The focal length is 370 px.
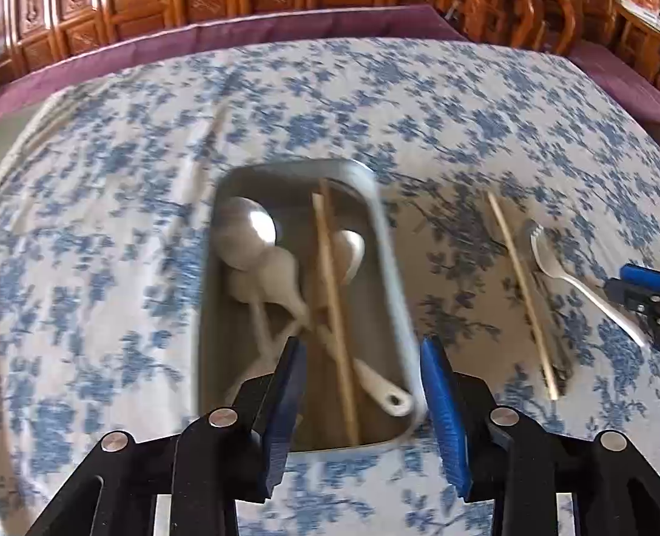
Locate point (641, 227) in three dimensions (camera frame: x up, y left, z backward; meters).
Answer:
(0.044, -0.356, -0.317)

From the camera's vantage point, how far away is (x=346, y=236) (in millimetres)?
272

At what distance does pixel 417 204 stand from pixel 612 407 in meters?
0.246

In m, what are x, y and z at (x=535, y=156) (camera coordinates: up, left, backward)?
(0.130, -0.239, -0.377)

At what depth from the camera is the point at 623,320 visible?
242mm

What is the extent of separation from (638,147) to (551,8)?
0.548 metres

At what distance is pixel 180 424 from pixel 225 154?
0.270 meters

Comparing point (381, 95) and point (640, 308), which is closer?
point (640, 308)

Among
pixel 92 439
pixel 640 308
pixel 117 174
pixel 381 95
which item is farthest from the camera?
pixel 381 95

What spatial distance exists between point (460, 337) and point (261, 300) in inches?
5.60

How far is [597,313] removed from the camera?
0.850ft

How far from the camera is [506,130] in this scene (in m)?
0.406

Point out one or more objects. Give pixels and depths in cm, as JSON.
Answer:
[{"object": "blue-flowered cloth", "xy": [80, 302], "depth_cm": 27.0}, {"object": "chopstick", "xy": [527, 295], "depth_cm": 26.0}, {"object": "metal tray", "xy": [396, 278], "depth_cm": 21.9}]

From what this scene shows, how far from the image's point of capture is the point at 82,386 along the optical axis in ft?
0.751

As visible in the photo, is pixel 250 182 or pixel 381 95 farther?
pixel 381 95

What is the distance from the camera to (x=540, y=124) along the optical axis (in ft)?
1.379

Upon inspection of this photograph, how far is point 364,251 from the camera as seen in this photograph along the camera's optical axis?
26.9 cm

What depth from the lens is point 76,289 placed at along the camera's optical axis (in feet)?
0.911
